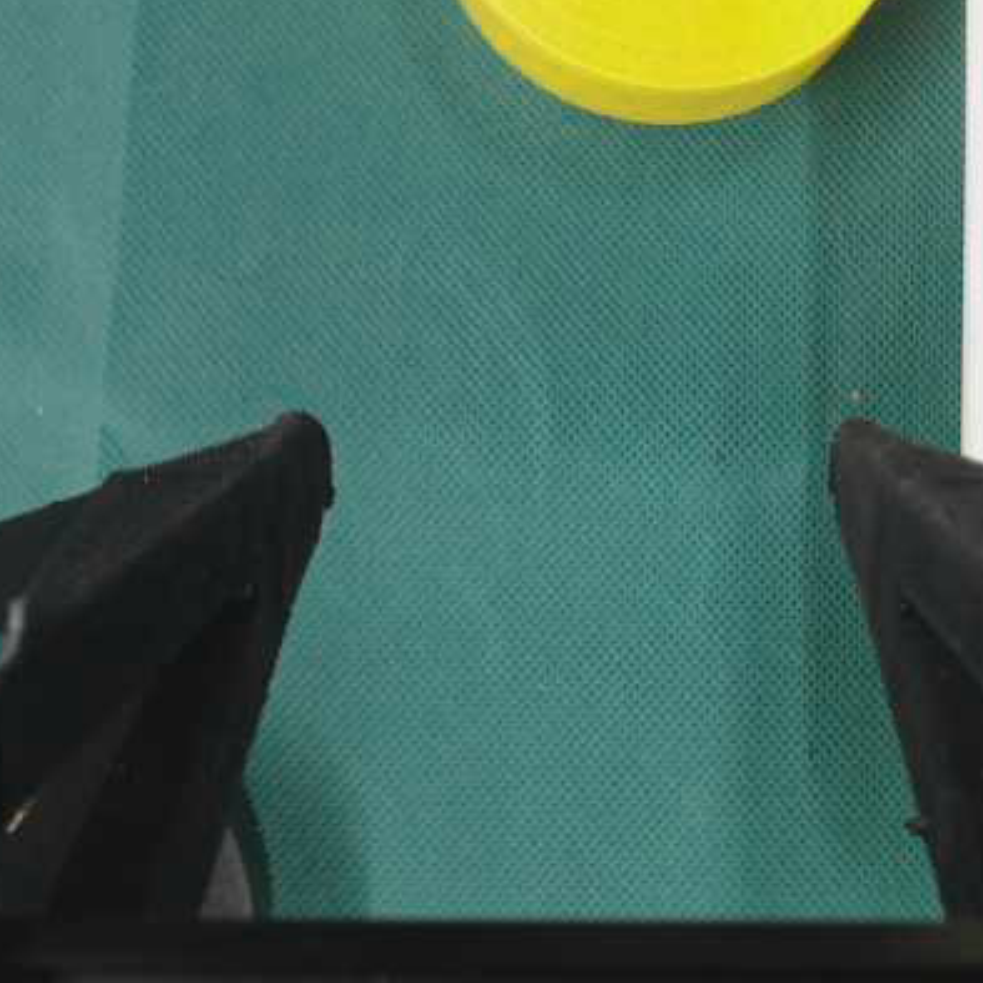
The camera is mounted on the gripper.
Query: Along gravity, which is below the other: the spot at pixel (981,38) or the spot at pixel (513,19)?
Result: spot at pixel (513,19)
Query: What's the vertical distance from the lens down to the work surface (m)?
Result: 0.250
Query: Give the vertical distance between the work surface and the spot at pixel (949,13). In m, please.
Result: 0.000
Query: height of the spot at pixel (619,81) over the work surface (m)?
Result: 0.019
